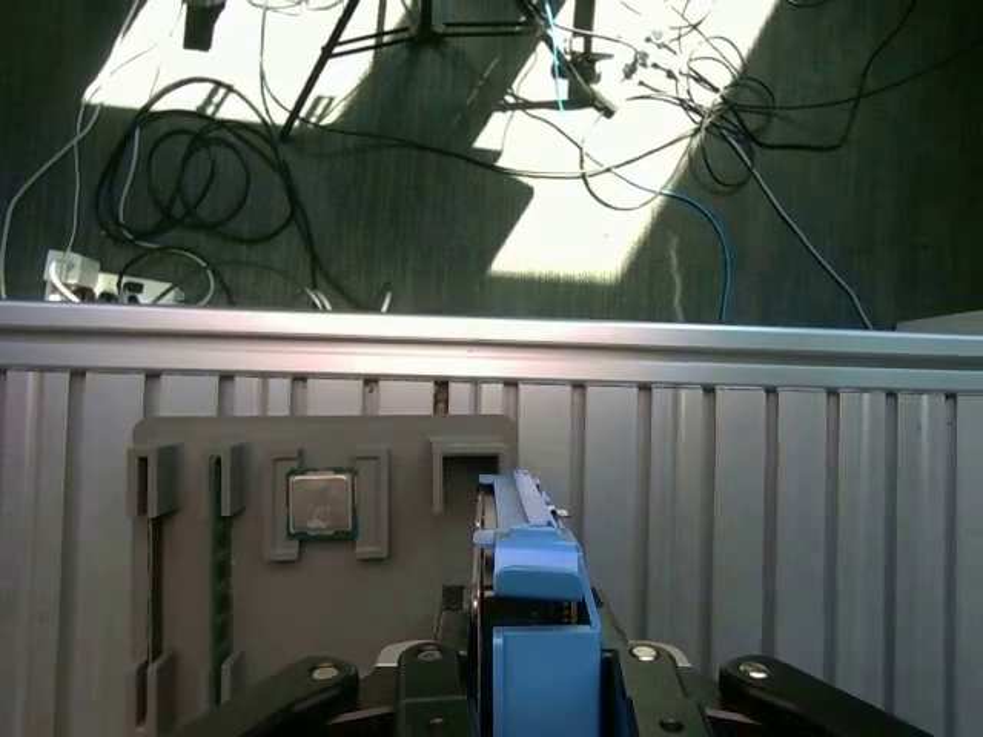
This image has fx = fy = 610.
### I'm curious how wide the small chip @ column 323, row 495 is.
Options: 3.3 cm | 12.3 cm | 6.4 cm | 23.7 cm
3.3 cm

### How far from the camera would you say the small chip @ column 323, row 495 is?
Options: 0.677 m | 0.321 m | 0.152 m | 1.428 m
0.321 m

